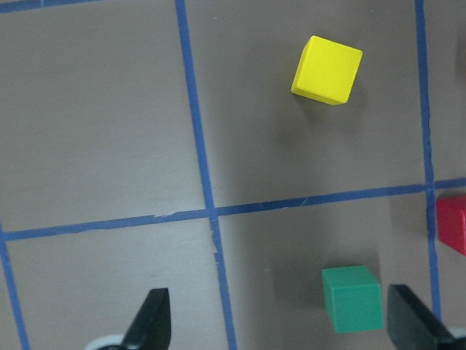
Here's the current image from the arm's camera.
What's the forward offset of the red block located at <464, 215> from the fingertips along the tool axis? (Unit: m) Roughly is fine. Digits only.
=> 0.19
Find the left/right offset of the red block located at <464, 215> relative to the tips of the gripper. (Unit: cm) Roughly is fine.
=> right: 20
